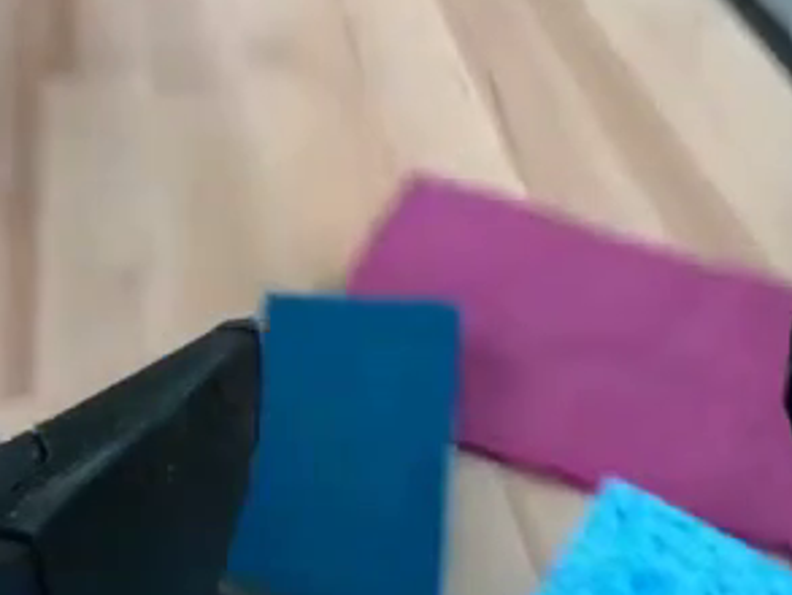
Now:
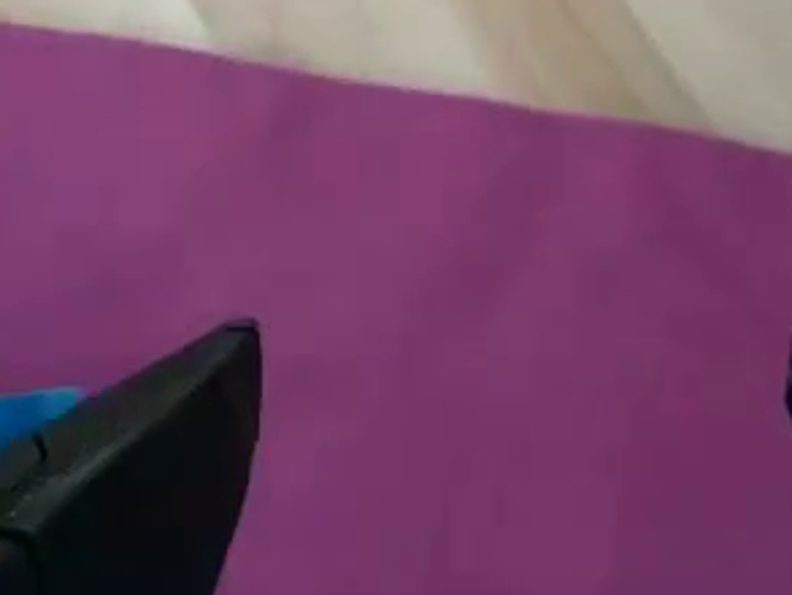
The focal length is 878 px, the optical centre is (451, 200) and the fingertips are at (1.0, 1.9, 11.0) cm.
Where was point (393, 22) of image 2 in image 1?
[621, 217]
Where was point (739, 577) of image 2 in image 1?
[790, 481]
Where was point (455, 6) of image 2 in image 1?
[653, 213]
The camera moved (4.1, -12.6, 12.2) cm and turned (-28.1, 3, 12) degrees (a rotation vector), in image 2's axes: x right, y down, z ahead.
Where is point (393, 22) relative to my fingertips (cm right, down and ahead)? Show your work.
Match in image 1: (621, 217)
Lens distortion: small
Without the rotation = (621, 217) rotated by (28.1, -3, -12) degrees = (543, -280)
Shift in y = -280 − 22 = -302 px
Pixels from centre = -280 − 200 = -480 px
Depth = (focal length × move down − pixels from centre × move ahead) ÷ shift = (878 × (-12.6) − (-480) × 12.2) ÷ (-302) = (-11062.8 − (-5856)) ÷ (-302) = -5206.8 ÷ (-302) = 17.2 cm
Right of the camera = (x − centre x) × depth ÷ focal length = (393 − 451) × 17.2 ÷ 878 = -1.1 cm
Down from the camera = (y − centre y) × depth ÷ focal length = (22 − 200) × 17.2 ÷ 878 = -3.5 cm
Offset = (right, down, depth) − fingertips = (-1.1, -3.5, 17.2) − (1.0, 1.9, 11.0) = (-2.1, -5.4, 6.2) cm
Between the fingers? no
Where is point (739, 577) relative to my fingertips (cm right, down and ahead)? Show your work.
Match in image 1: (790, 481)
Lens distortion: small
Without the rotation = (790, 481) rotated by (28.1, -3, -12) degrees = (738, -28)
Shift in y = -28 − 577 = -605 px
Pixels from centre = -28 − 200 = -228 px
Depth = (focal length × move down − pixels from centre × move ahead) ÷ shift = (878 × (-12.6) − (-228) × 12.2) ÷ (-605) = (-11062.8 − (-2781.6)) ÷ (-605) = -8281.2 ÷ (-605) = 13.7 cm
Right of the camera = (x − centre x) × depth ÷ focal length = (739 − 451) × 13.7 ÷ 878 = 4.5 cm
Down from the camera = (y − centre y) × depth ÷ focal length = (577 − 200) × 13.7 ÷ 878 = 5.9 cm
Offset = (right, down, depth) − fingertips = (4.5, 5.9, 13.7) − (1.0, 1.9, 11.0) = (3.5, 4.0, 2.7) cm
Between the fingers? no
